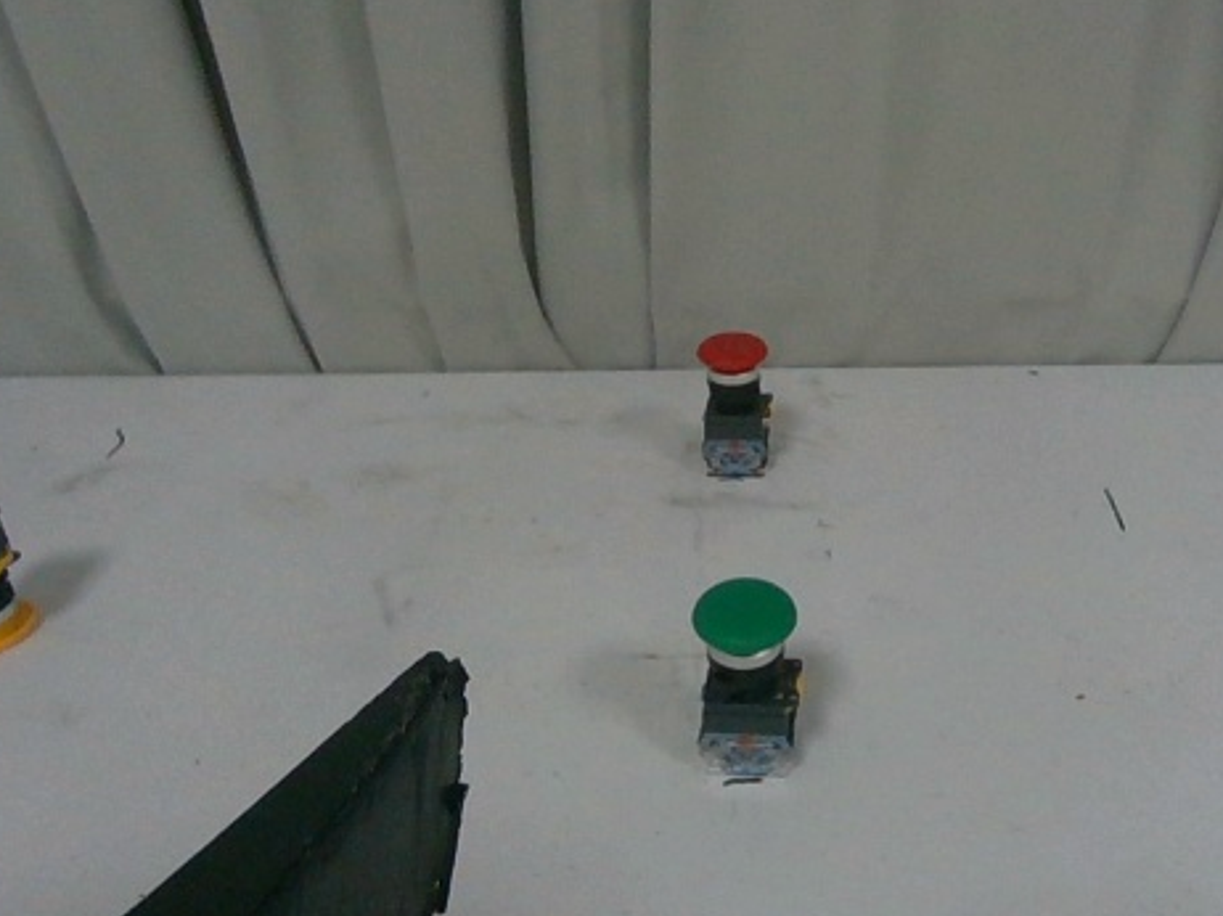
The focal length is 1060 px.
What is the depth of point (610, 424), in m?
0.648
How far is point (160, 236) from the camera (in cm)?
63.8
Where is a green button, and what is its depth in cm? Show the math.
Position in the image: (745, 618)
Endpoints: (694, 616), (795, 616)
Size in the image = 795 - 694 = 101 px
Actual size ≈ 3.7 cm
Distance from the camera = focal length · actual size / size in the image = 1060 · 3.7 / 101 = 38.8 cm
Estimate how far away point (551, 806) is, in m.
0.406
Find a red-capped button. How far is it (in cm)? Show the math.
Position in the image: (726, 353)
Endpoints: (697, 353), (766, 353)
Size in the image = 766 - 697 = 69 px
Actual size ≈ 3.7 cm
Distance from the camera = focal length · actual size / size in the image = 1060 · 3.7 / 69 = 56.8 cm
